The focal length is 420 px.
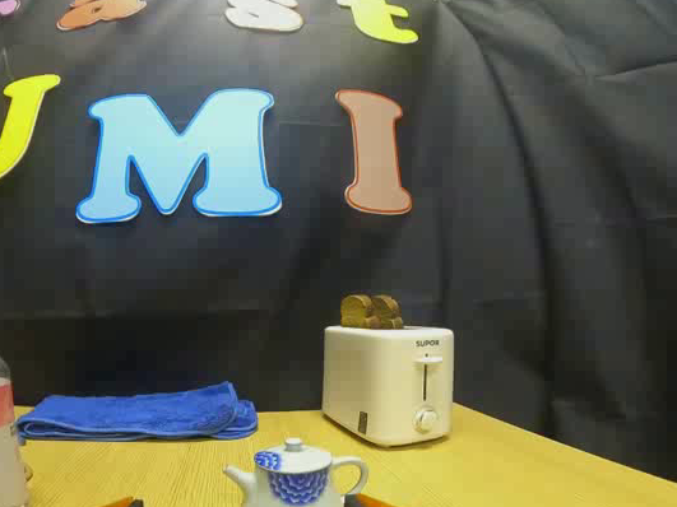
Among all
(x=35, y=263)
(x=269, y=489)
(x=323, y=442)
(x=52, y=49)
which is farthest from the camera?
(x=52, y=49)

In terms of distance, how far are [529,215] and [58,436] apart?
928mm

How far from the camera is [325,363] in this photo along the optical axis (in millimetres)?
612

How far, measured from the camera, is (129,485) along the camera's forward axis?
0.290m

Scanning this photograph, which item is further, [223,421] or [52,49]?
[52,49]

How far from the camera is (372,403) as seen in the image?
1.501 ft

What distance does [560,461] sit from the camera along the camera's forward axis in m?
0.370

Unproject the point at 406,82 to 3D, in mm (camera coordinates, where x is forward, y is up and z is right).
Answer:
(879, 462, 180)

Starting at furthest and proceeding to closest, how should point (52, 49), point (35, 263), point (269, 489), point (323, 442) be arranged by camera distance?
point (52, 49)
point (35, 263)
point (323, 442)
point (269, 489)

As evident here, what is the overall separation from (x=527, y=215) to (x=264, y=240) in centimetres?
53.1

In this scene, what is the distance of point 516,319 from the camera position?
72.9 centimetres

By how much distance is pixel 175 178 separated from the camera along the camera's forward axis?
64.4cm

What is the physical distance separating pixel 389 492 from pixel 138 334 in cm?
47.2

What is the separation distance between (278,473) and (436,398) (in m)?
0.277

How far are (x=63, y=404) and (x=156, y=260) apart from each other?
30.3cm

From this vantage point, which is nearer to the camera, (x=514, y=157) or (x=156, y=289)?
(x=156, y=289)

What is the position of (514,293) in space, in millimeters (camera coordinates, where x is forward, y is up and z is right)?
(744, -71, 349)

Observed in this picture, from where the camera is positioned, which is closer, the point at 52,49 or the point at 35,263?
the point at 35,263

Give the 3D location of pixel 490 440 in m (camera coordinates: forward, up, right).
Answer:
(0.473, -0.267, 0.222)

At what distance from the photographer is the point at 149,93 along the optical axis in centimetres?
67.4

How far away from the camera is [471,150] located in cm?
85.9

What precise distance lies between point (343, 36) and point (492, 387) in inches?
36.50

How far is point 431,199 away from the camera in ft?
2.673
